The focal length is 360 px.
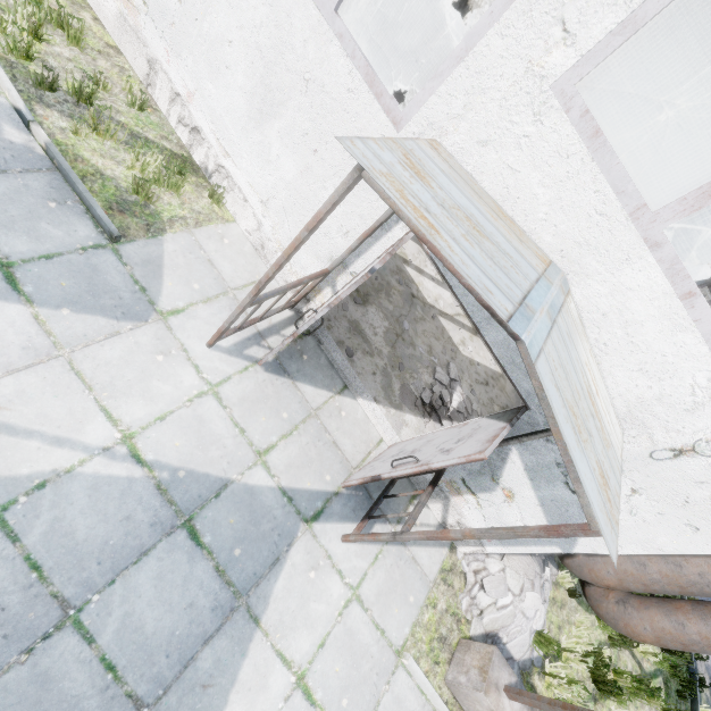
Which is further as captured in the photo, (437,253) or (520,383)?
(520,383)

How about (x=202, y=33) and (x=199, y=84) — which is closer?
(x=202, y=33)

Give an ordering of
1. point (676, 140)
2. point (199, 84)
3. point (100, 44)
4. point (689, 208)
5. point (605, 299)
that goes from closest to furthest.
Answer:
point (689, 208) → point (605, 299) → point (199, 84) → point (100, 44) → point (676, 140)

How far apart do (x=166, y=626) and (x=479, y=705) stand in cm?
392

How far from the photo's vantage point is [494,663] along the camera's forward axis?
4.57 metres

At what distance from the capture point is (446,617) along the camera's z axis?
5.13 metres

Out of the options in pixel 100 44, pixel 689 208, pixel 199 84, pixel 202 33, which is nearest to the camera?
pixel 689 208

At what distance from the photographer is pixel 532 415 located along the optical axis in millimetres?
4081

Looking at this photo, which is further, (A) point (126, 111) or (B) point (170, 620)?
(A) point (126, 111)

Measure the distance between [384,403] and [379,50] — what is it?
30.6ft

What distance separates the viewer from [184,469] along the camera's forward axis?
376cm

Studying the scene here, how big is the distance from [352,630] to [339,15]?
6.55 m

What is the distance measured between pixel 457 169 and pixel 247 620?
15.5 feet

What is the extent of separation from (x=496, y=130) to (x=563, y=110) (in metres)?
0.50

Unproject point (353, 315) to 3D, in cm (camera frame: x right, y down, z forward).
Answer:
(-3, -68, 615)

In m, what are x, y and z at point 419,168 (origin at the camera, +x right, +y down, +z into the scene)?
(0.48, -1.41, 2.75)

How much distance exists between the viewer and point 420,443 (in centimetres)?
473

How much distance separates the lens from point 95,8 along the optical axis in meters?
5.22

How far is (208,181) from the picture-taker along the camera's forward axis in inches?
213

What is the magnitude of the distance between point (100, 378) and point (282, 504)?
7.73 ft

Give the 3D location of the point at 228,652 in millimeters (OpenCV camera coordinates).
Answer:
(-1192, 2794, 3413)

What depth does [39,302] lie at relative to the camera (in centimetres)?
352

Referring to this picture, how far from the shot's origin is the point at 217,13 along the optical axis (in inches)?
164
